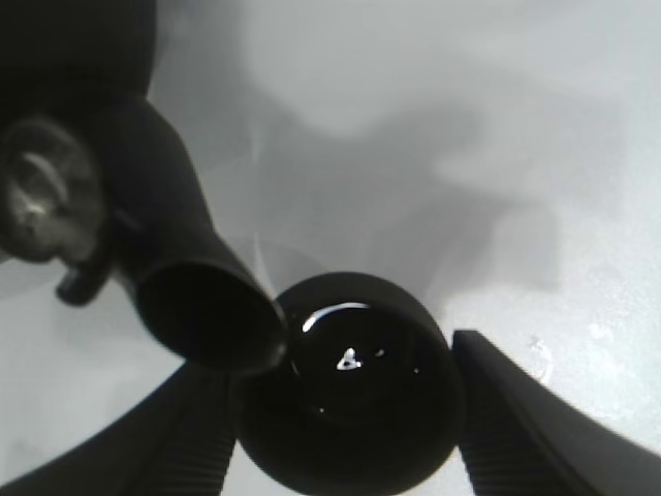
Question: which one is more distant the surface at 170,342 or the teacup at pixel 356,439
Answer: teacup at pixel 356,439

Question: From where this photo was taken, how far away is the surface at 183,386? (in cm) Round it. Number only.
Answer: 9

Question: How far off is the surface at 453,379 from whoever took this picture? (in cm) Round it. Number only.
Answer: 9

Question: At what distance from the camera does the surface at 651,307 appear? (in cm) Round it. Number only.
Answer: 15

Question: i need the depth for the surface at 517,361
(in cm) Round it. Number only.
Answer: 15

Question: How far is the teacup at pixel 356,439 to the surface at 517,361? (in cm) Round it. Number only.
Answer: 6

